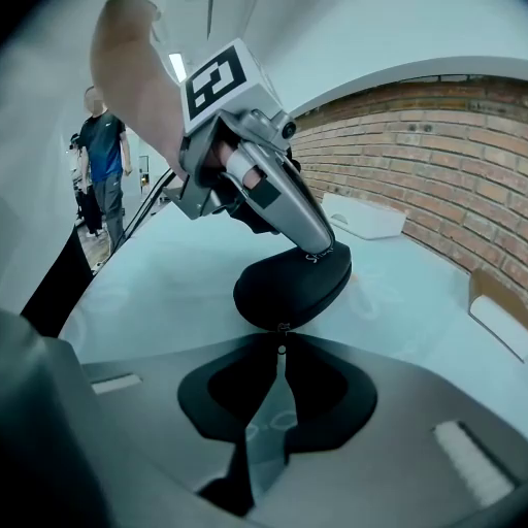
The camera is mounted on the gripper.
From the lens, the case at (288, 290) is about 5 in away.
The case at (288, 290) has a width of 3 in.
